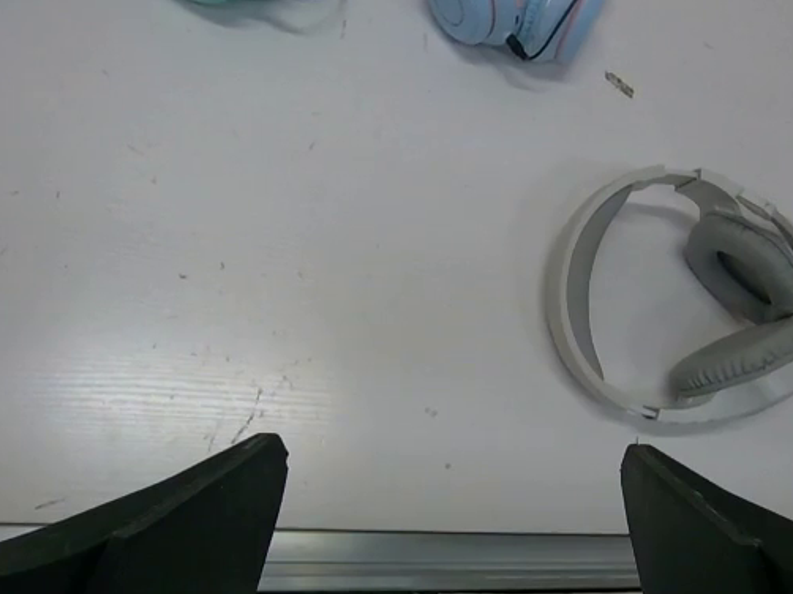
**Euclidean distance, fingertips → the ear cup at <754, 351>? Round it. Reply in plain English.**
The gap between the jaw tips and the ear cup at <754, 351> is about 35cm.

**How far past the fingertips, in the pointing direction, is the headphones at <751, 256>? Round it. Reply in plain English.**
The approach depth from the fingertips to the headphones at <751, 256> is about 28cm.

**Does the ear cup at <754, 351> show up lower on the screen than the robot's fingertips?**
No.

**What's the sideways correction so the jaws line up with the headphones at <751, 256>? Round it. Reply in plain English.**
The lateral offset of the headphones at <751, 256> from the gripper fingertips is 21cm right.

